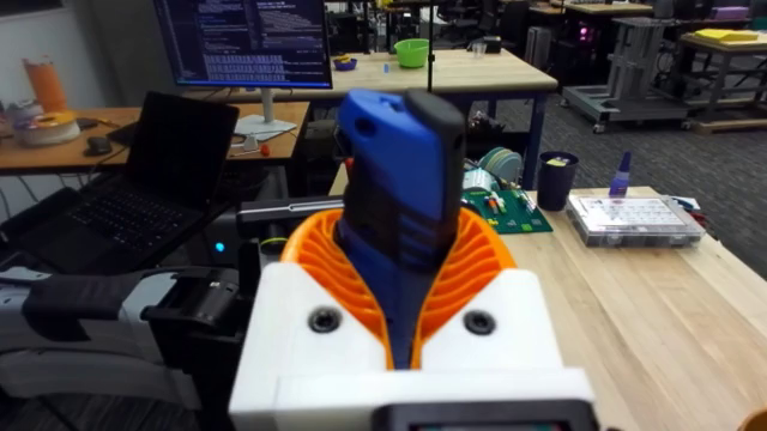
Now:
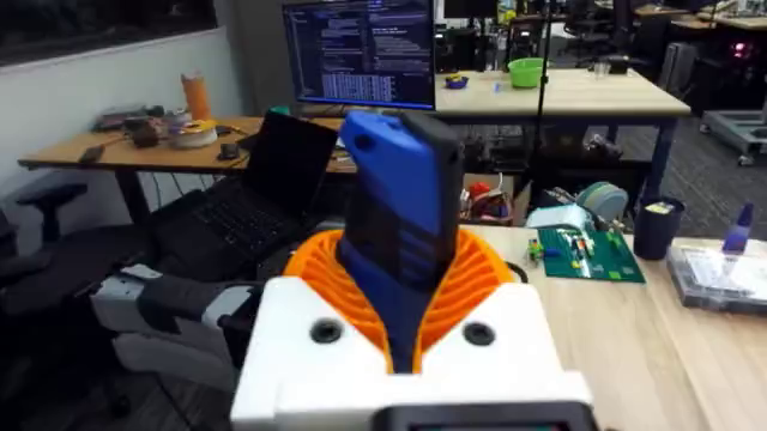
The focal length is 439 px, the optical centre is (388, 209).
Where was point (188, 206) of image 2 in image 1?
[58, 207]
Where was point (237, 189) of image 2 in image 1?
[119, 185]
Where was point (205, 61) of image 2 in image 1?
[50, 45]
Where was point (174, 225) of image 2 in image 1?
[42, 231]
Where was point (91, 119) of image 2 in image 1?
out of view
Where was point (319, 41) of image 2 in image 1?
[196, 17]
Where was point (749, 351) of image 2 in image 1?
[643, 276]
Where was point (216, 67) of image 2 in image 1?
[65, 54]
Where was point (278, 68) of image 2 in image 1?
[145, 54]
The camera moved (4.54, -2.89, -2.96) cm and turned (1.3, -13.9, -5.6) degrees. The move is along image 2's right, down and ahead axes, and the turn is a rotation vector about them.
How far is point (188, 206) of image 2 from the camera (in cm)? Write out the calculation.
In image 1: (58, 207)
Lens distortion: small
Without the rotation = (58, 207) rotated by (-1.3, 13.9, 5.6) degrees = (202, 193)
Parallax in x = 202 − 188 = 14 px
Pixels from centre = 202 − 388 = -186 px
Depth = (focal length × move right − pixels from centre × move ahead) / parallax = (439 × 4.54 − (-186) × (-2.96)) / 14 = (1993.06 − 550.56) / 14 = 1442.5 / 14 = 103.0 cm
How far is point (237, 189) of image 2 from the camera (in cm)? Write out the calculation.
In image 1: (119, 185)
Lens distortion: small
Without the rotation = (119, 185) rotated by (-1.3, 13.9, 5.6) degrees = (252, 179)
Parallax in x = 252 − 237 = 15 px
Pixels from centre = 252 − 388 = -136 px
Depth = (focal length × move right − pixels from centre × move ahead) / parallax = (439 × 4.54 − (-136) × (-2.96)) / 15 = (1993.06 − 402.56) / 15 = 1590.5 / 15 = 106.0 cm
